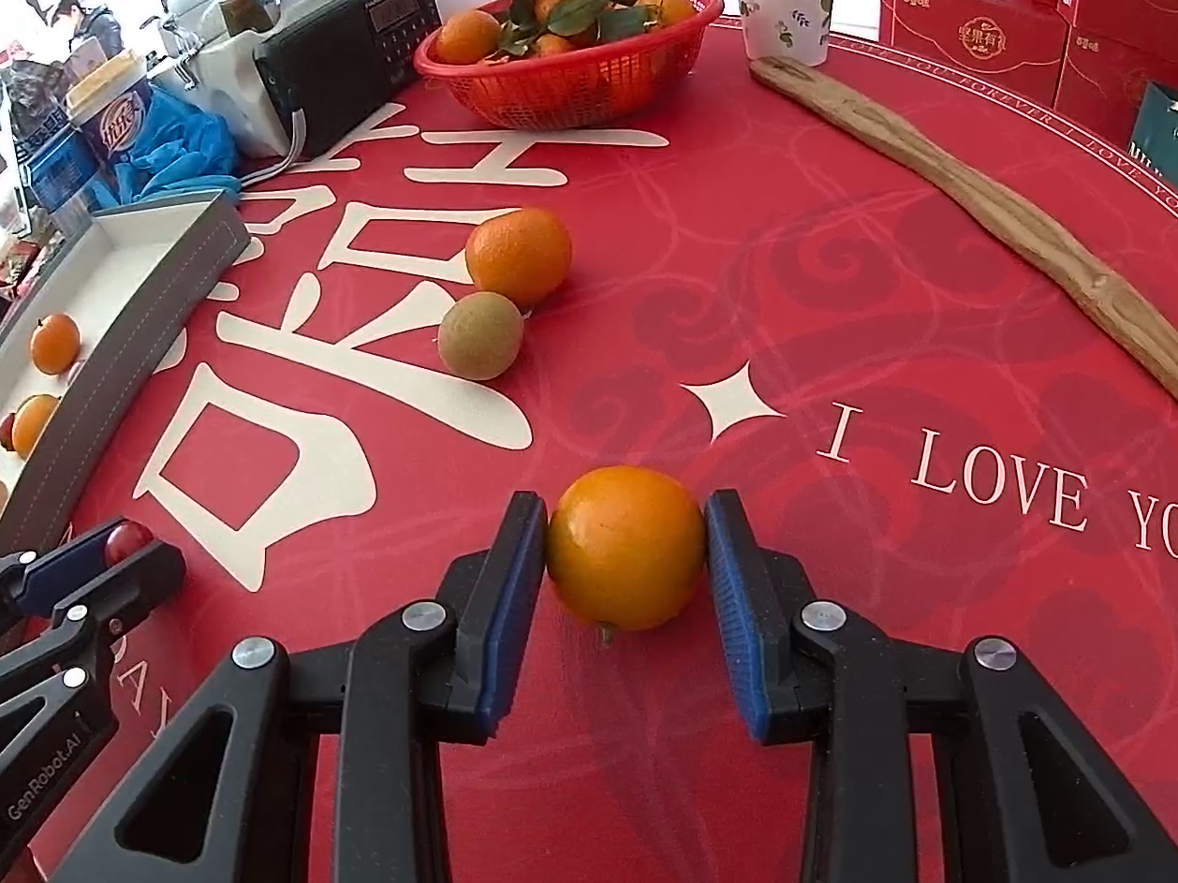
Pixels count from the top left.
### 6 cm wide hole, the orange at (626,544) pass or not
Yes.

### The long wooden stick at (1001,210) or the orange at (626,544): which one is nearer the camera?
orange

